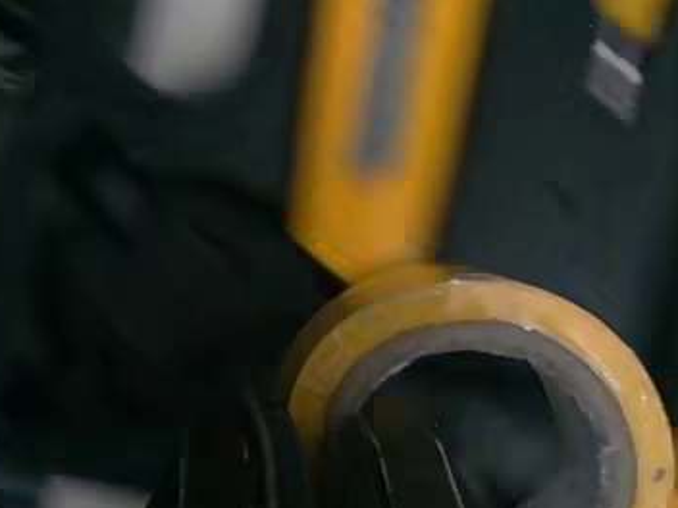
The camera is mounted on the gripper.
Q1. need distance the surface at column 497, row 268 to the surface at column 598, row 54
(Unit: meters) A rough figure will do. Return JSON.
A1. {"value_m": 0.04}

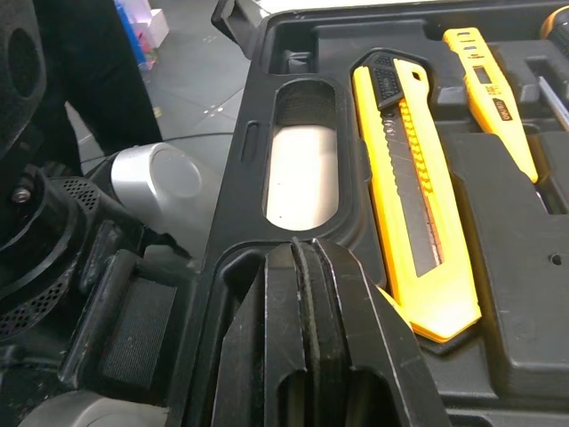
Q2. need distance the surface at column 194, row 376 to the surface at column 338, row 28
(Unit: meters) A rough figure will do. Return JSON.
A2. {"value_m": 0.18}

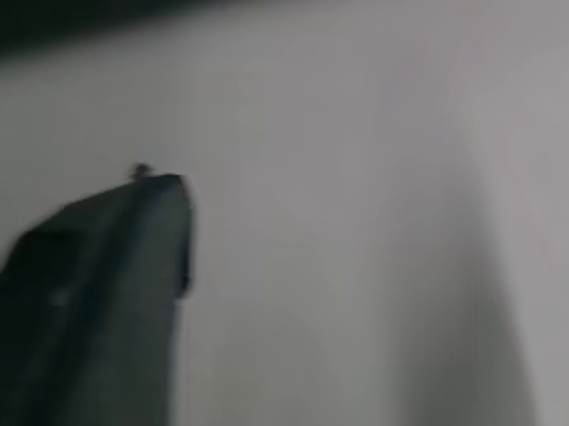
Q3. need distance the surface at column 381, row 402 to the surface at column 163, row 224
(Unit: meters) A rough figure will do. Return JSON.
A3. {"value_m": 0.04}

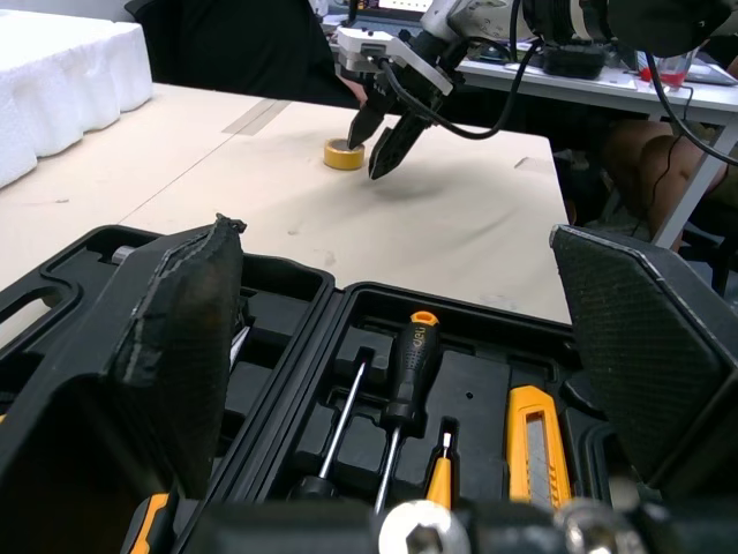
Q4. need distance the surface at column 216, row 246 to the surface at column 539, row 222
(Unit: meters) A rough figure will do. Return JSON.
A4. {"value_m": 0.41}

